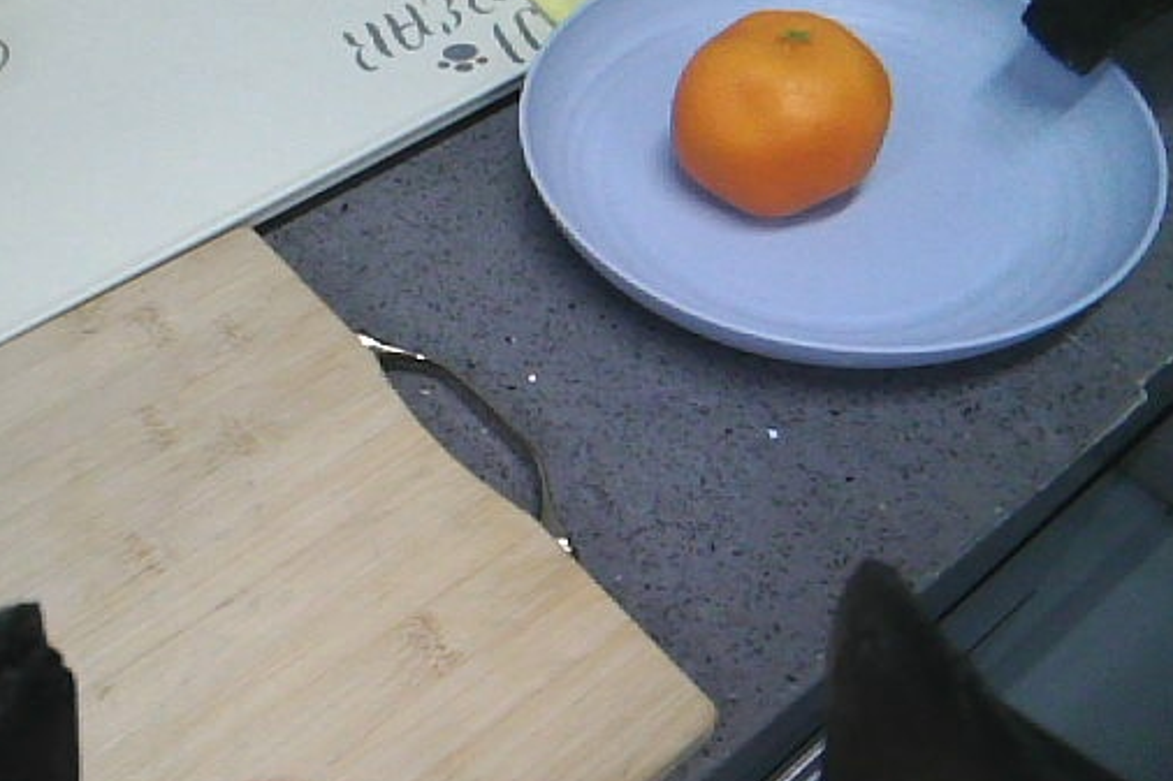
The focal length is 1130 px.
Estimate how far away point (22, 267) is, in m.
0.41
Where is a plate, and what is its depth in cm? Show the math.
Position in the image: (1009, 205)
Opposite edges: (525, 155), (1164, 155)
Apparent size = 1164 - 525 = 639 px
Real size ≈ 22.0 cm
Depth = focal length × real size / apparent size = 1130 × 22.0 / 639 = 38.9 cm
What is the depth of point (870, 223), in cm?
42.1
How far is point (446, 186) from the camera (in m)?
0.44
